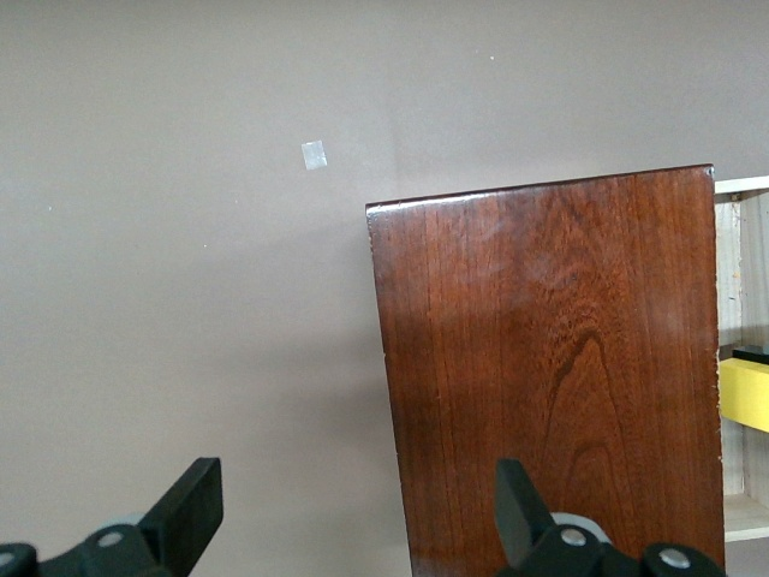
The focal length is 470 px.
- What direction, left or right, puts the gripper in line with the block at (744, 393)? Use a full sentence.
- The block at (744, 393) is positioned to the gripper's right.
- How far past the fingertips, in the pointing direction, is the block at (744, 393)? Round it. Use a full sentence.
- Only counting the approach direction, the block at (744, 393) is forward of the fingertip plane by 23 cm.
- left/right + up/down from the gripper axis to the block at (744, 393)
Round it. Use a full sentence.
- In the gripper's own frame, pointing the fingers straight at the block at (744, 393) calls for a shift of 32 cm right and 5 cm down.
